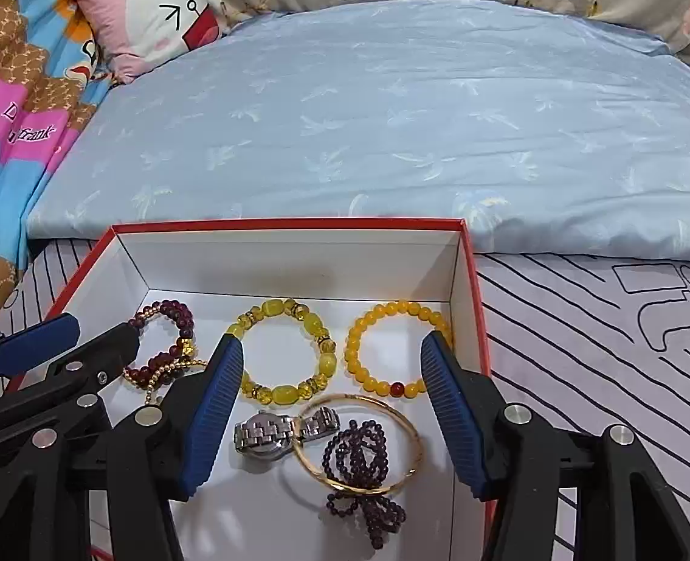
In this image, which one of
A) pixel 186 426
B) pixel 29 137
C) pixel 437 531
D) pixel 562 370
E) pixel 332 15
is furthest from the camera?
pixel 332 15

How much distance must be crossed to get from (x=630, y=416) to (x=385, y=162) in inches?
9.91

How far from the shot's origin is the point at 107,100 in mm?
539

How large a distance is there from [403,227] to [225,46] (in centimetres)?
73.1

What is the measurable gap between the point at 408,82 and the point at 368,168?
0.20 metres

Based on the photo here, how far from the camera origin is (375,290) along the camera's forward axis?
23.1 centimetres

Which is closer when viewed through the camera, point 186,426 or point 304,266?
point 186,426

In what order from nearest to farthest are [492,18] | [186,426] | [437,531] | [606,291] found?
[186,426]
[437,531]
[606,291]
[492,18]

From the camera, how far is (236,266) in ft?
0.76

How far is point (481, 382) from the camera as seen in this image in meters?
0.09

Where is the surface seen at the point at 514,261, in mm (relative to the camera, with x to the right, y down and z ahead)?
(119, -11, 246)

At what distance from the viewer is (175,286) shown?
0.26m

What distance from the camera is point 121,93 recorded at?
56.0cm

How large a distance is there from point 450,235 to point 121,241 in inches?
8.51

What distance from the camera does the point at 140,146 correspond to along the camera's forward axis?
36.5cm

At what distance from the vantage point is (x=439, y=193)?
0.821 ft

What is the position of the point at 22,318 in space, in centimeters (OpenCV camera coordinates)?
(-29.7, 4.3, 25.3)

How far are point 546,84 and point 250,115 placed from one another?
380 millimetres

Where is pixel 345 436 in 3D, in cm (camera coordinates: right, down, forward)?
(0.1, 7.6, 17.3)

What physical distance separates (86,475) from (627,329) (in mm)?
275

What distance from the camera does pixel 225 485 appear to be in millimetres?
167
